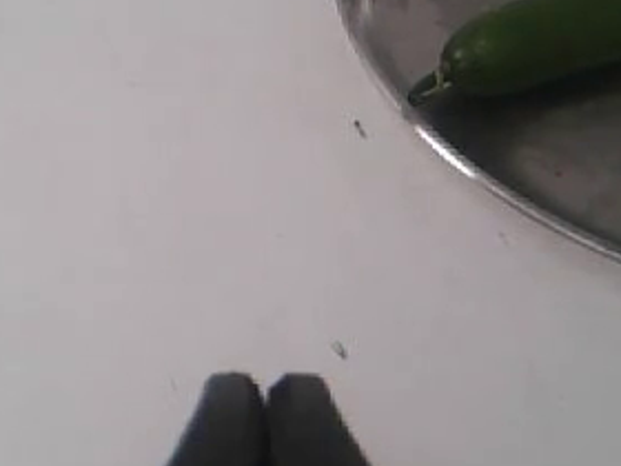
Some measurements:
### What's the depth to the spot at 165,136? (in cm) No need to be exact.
26 cm

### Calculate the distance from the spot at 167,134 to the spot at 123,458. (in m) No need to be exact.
0.09 m

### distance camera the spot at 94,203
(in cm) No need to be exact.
24 cm

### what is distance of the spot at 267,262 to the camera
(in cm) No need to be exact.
24 cm

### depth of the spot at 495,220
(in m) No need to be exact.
0.25 m

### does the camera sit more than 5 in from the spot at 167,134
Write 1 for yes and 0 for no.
1

